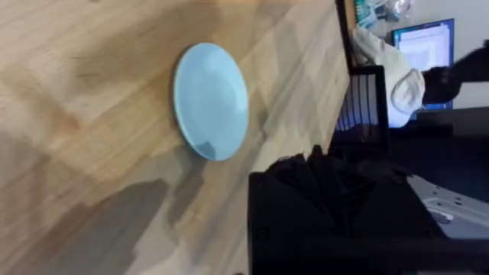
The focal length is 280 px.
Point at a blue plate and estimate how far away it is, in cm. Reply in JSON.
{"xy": [209, 86], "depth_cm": 27.1}
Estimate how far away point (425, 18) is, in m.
1.99
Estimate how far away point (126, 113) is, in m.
0.20
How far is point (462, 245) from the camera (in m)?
0.11
